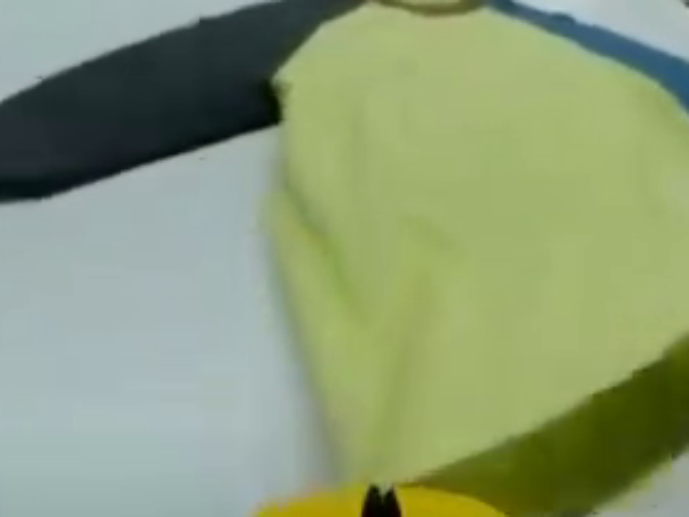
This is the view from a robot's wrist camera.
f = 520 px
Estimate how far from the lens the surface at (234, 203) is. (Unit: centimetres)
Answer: 24.3 cm
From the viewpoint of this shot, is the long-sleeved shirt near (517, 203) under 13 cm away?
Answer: no
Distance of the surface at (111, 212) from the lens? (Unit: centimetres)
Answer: 23.0 cm
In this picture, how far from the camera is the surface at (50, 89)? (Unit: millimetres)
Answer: 288 mm
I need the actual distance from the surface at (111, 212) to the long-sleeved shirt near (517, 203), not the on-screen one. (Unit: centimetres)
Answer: 20.4 cm
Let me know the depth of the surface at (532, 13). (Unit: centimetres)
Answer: 43.1 cm
